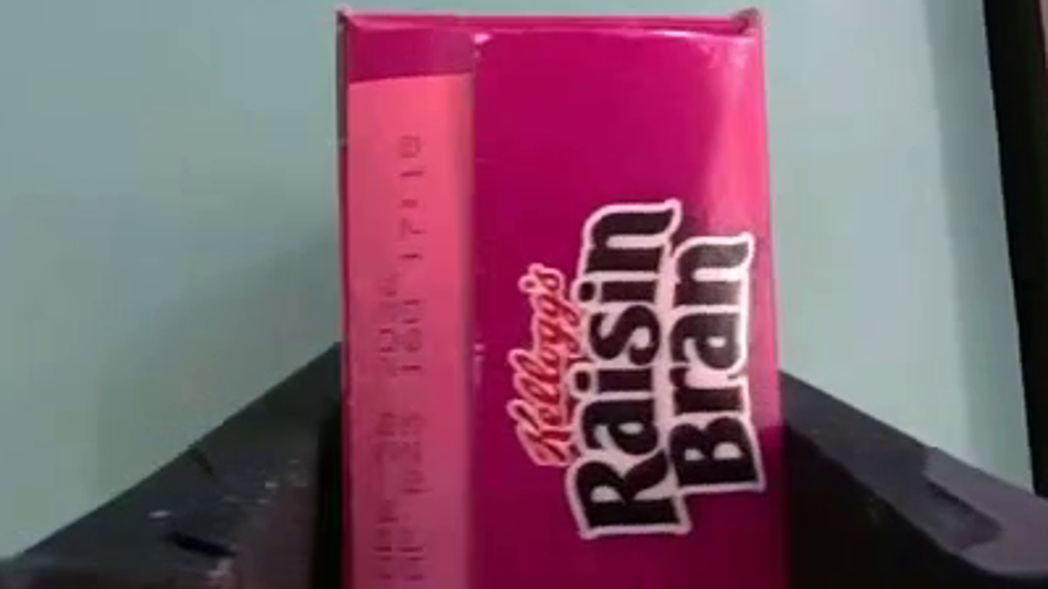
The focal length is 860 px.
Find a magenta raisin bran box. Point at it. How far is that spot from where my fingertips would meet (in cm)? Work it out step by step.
Where the fingertips would meet: pixel (559, 397), depth ≈ 10.9 cm
Magenta raisin bran box: pixel (560, 387), depth ≈ 8.0 cm
Ahead = object depth − fingertip depth = 8.0 − 10.9 = -2.9 cm
Right of the fingertips ≈ -0.3 cm
Down from the fingertips ≈ -0.6 cm
Distance = √(ahead² + right² + down²) = √((-2.9)² + (-0.3)² + (-0.6)²) = 3.0 cm
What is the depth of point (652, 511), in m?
0.080
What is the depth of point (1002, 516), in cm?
6.3
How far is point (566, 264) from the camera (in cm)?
8.1
